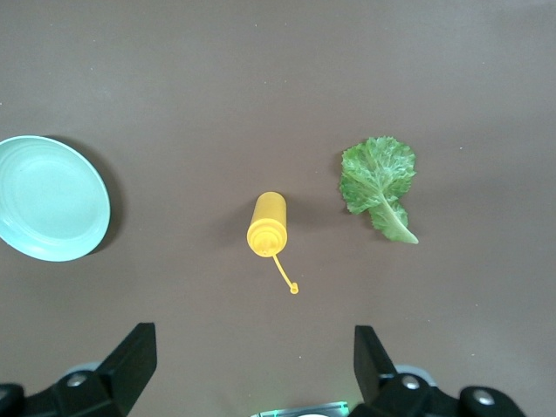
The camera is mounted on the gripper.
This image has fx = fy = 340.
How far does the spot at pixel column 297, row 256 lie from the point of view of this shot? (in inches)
21.9 inches

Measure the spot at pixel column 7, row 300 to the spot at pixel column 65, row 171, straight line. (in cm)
28.3 centimeters

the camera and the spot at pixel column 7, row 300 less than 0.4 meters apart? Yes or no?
no

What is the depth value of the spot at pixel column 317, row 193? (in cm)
52.2 centimeters

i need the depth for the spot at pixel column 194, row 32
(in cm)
45.3 centimeters

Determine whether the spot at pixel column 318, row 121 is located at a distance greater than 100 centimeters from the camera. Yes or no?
no

